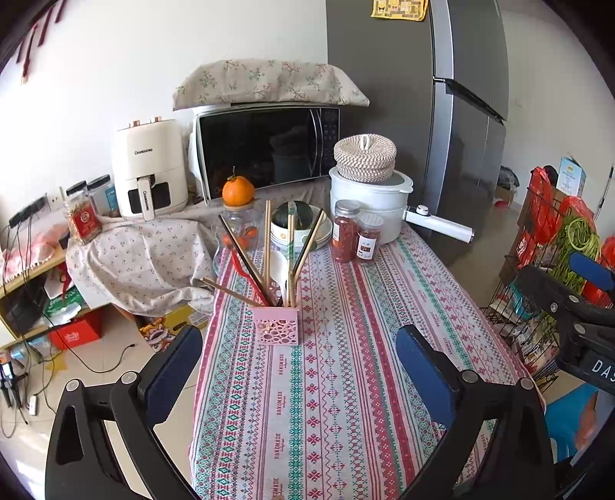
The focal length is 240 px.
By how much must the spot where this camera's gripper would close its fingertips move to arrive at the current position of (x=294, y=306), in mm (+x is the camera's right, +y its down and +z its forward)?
(-9, 40, 236)

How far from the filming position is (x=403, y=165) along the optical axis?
0.733 meters

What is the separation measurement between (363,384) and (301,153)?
25.83 inches

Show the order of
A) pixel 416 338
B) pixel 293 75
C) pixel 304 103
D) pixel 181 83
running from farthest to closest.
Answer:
pixel 304 103
pixel 293 75
pixel 181 83
pixel 416 338

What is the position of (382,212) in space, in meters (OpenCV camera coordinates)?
(0.207, -0.118, 0.566)

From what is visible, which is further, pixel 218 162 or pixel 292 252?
pixel 218 162

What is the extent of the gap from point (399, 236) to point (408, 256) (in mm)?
107

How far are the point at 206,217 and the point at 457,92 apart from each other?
878 mm

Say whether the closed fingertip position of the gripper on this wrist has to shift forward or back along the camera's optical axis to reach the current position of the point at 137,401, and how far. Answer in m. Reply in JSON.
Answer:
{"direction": "back", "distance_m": 0.076}

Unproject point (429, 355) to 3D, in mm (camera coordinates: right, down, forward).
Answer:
(53, 39, 80)

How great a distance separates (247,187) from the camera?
551mm

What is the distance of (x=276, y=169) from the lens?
0.684 m

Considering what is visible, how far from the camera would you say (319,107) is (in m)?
0.625

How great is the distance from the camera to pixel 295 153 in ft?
2.247

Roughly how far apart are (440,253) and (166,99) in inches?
50.01

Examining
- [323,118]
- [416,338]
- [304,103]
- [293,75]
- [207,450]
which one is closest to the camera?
[416,338]

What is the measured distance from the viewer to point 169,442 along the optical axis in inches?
17.47

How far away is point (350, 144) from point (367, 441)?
64.4cm

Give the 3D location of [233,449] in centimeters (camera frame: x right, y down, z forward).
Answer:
(-9.3, 26.1, 23.5)

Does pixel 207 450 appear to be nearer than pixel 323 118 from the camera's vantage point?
Yes

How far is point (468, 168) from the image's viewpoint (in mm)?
693

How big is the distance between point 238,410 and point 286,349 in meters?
0.140

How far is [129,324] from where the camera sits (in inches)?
29.83

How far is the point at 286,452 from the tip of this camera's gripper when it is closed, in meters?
0.249

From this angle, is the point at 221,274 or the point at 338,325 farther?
the point at 221,274

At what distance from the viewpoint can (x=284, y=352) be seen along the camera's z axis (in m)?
0.384

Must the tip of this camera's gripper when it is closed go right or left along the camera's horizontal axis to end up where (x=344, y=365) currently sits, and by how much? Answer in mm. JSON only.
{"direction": "right", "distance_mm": 73}
